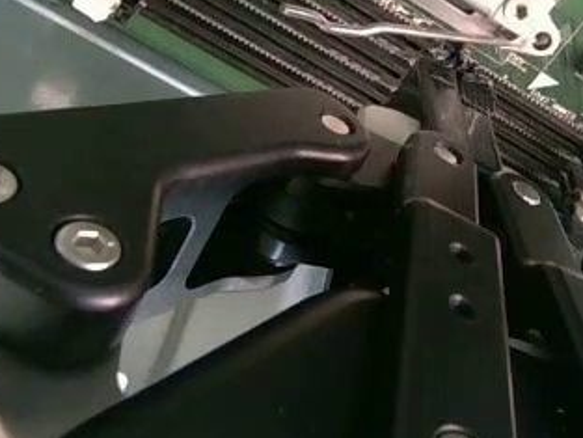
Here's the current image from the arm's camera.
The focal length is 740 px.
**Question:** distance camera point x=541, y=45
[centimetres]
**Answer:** 19.4

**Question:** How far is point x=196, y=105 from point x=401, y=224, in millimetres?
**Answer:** 33

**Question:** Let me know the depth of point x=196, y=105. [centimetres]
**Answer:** 10.4

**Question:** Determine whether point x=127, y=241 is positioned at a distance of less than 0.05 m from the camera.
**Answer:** nope

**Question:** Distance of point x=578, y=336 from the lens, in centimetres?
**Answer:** 8.7

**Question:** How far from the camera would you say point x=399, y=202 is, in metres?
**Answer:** 0.106

